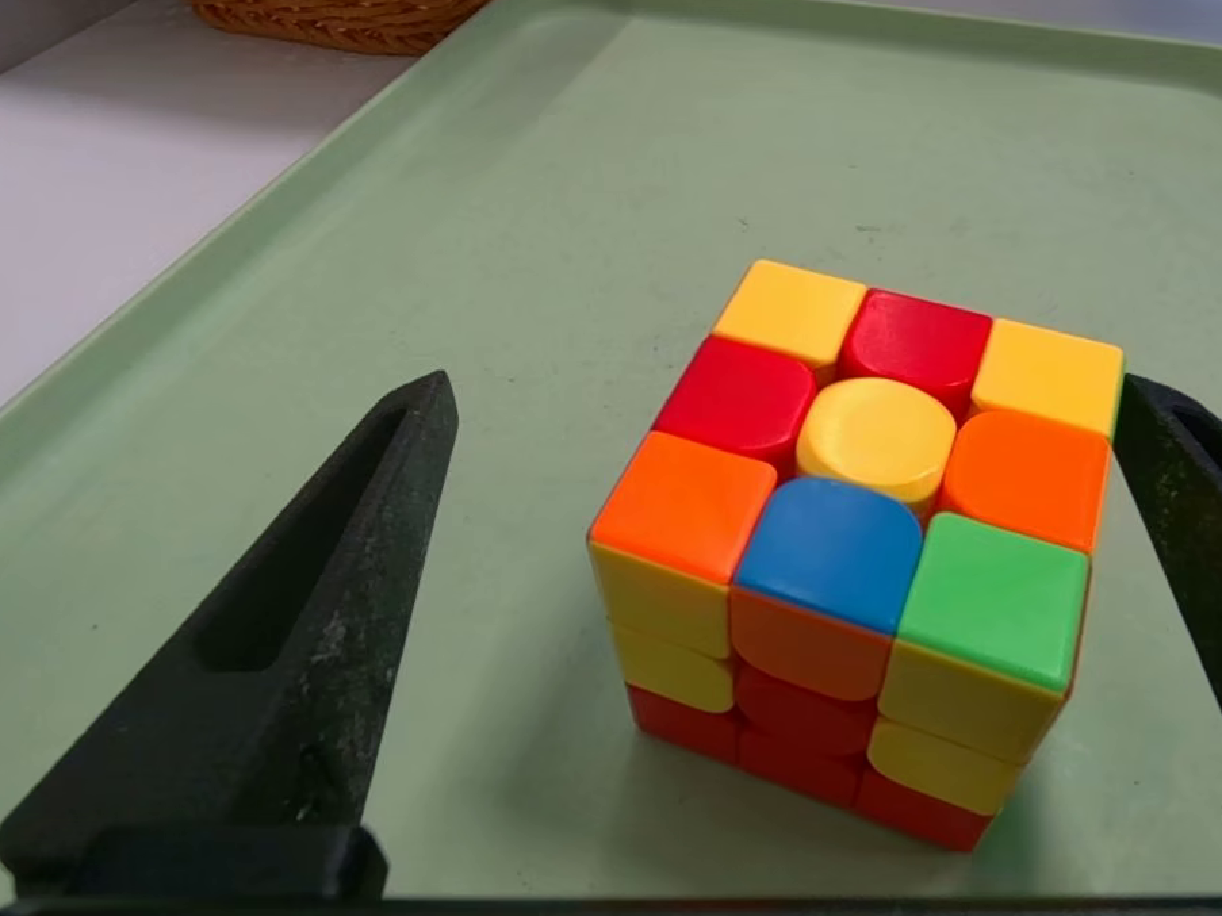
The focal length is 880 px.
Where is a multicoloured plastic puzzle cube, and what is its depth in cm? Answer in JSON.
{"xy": [853, 512], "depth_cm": 10.2}
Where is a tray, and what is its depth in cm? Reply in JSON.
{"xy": [648, 133], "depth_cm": 26.4}
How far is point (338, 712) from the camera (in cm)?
7.8
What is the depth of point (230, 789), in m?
0.062
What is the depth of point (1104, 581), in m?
0.160
